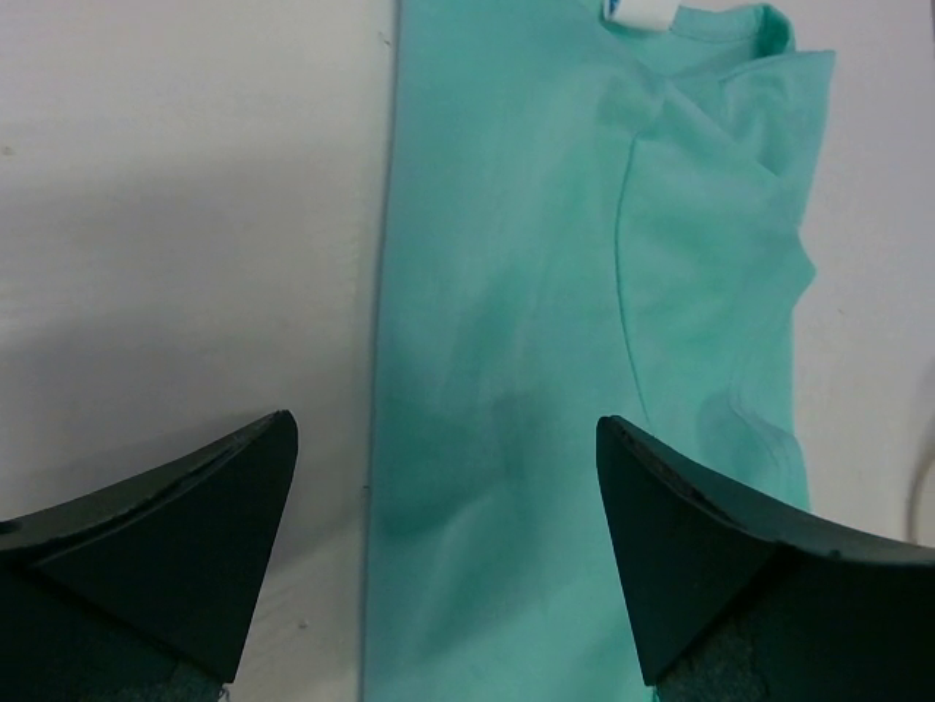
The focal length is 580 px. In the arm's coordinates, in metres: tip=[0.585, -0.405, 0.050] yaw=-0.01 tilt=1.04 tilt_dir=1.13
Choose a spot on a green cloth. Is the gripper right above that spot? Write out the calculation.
Green cloth: pixel (595, 256)
Going straight down, the gripper lands at: (409, 418)
Error right in the picture ≈ 0.076 m
Error up in the picture ≈ 0.055 m
Picture right, in the arm's axes = (cos(yaw), sin(yaw)) = (cos(-0.01), sin(-0.01)) = (1.000, -0.010)
Picture up, in the arm's axes = (-sin(yaw), cos(yaw)) = (0.010, 1.000)
Move = error right × picture right + error up × picture up = 0.076 × (1.000, -0.010) + 0.055 × (0.010, 1.000) = (0.077, 0.054) m
New position = tip + move = (0.585, -0.405) + (0.077, 0.054) = (0.662, -0.351) m
Distance to move = √(0.077² + 0.054²) = 0.094 m
Lined up (within 0.02 m)? 0.094 ≥ 0.02, so no
